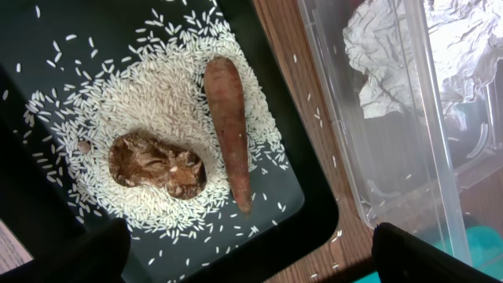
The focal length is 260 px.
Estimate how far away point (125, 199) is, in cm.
19.3
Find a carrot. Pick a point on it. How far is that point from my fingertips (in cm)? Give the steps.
Where the fingertips would meet: pixel (249, 232), depth: about 9.5 cm
Carrot: pixel (222, 81), depth: about 17.3 cm
Forward = object depth - fingertip depth = 17.3 - 9.5 = 7.8 cm
Right of the fingertips: about -1.9 cm
Down from the fingertips: about -7.5 cm
Straight-line distance = sqrt(forward^2 + right^2 + down^2) = sqrt(7.8^2 + (-1.9)^2 + (-7.5)^2) = 11.0 cm
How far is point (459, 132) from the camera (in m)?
0.263
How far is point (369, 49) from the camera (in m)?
0.184
